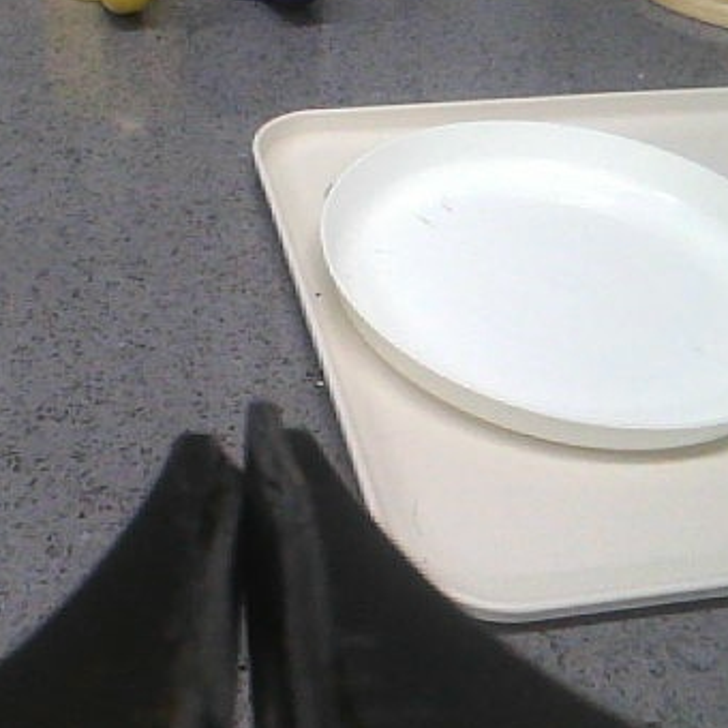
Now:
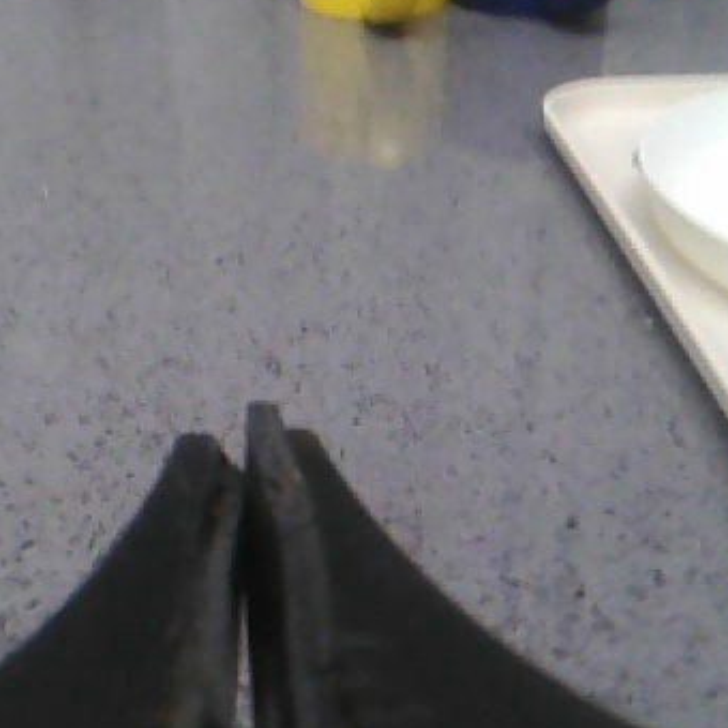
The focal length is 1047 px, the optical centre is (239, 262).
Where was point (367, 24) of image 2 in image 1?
[104, 9]
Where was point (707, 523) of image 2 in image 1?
hidden
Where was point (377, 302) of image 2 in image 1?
[101, 381]
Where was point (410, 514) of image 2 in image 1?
hidden
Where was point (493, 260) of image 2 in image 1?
[201, 323]
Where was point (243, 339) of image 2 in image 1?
out of view
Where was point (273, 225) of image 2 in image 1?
[11, 290]
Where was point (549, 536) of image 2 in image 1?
hidden
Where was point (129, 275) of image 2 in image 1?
out of view
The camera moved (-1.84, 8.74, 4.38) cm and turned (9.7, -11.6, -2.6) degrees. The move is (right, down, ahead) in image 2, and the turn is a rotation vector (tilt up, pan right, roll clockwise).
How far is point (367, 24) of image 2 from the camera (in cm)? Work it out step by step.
Match in image 1: (104, 9)
Lens distortion: small
Corrected for the turn = (104, 9) rotated by (-9.7, 11.6, 2.6) degrees = (325, 191)
Disparity in y = 191 - 24 = 167 px
Pixels from centre = 191 - 262 = -71 px
Depth = (focal length * move down - pixels from centre * move ahead) / disparity = (1047 * 8.74 - (-71) * 4.38) / 167 = (9150.78 - (-310.98)) / 167 = 9461.76 / 167 = 56.7 cm
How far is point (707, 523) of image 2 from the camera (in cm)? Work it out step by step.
Match in image 1: hidden, so can't triangulate
Depth: about 21.8 cm
